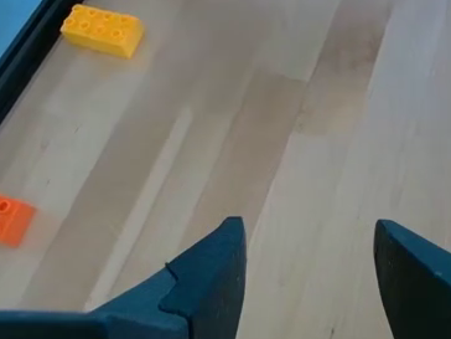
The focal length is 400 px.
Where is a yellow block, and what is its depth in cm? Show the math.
Position in the image: (102, 31)
Edge pixels: (63, 21), (140, 40)
Size in the image = √((140 - 63)² + (40 - 21)²) = 79 px
Real size ≈ 7.1 cm
Distance = focal length × real size / size in the image = 400 × 7.1 / 79 = 35.9 cm
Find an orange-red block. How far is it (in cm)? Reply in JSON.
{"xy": [0, 219], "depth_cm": 29.2}
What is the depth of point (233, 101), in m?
0.341
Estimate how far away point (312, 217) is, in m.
0.297
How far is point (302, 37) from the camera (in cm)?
36.3
